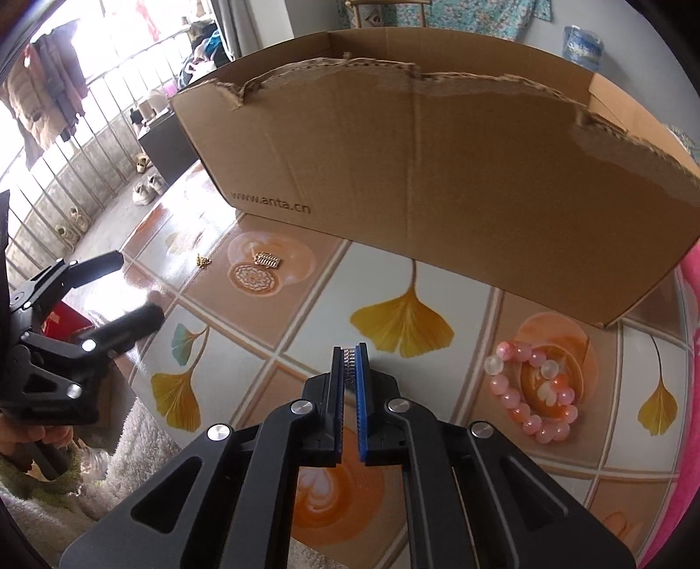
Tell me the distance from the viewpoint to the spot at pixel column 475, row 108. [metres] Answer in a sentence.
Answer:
The depth is 0.064 m.
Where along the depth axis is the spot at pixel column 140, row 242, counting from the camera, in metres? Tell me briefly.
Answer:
Close to 0.219 m.
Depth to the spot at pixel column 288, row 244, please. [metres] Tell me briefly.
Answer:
0.177 m from the camera.
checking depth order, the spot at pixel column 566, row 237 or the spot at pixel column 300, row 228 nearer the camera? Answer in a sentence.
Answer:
That would be the spot at pixel column 566, row 237.
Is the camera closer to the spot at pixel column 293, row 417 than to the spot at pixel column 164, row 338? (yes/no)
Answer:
Yes
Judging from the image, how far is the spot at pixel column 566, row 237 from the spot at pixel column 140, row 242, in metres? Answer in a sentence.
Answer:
That's roughly 0.340 m.
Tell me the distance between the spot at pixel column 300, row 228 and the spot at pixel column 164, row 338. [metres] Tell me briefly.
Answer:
Somewhere around 0.124 m.
